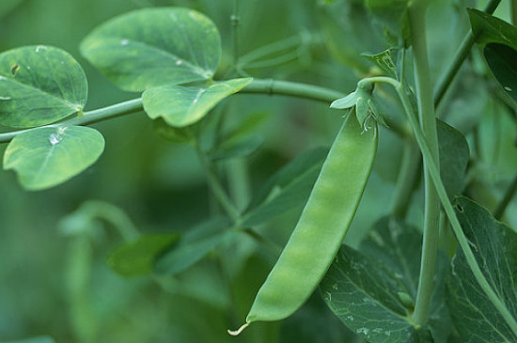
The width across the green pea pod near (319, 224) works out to 0.5 inches.
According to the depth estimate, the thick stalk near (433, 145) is 10.9 inches from the camera.
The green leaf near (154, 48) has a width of 1.0 inches.
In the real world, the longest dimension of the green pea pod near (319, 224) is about 2.8 inches.
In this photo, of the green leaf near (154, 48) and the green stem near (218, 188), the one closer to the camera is the green leaf.
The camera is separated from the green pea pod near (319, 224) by 10.9 inches.
